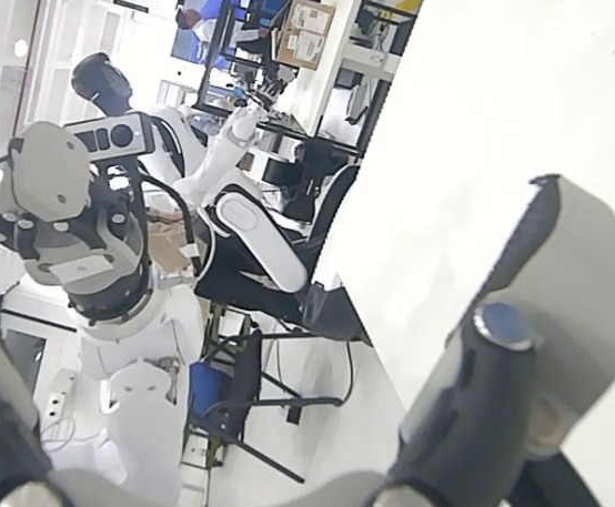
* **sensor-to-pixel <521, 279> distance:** 85mm.
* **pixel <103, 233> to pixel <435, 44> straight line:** 426mm.
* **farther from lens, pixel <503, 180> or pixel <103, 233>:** Pixel <503, 180>.
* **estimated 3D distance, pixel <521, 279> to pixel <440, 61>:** 494mm.
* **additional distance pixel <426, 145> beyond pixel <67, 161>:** 253mm.
